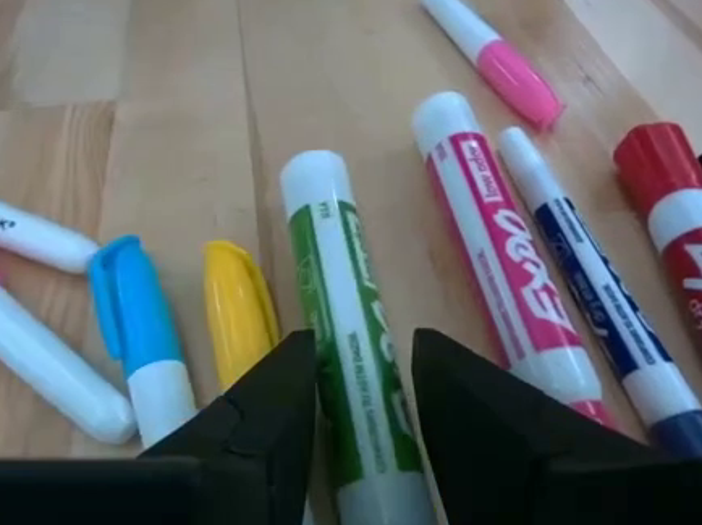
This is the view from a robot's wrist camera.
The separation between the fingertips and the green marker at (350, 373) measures 0.010 metres.
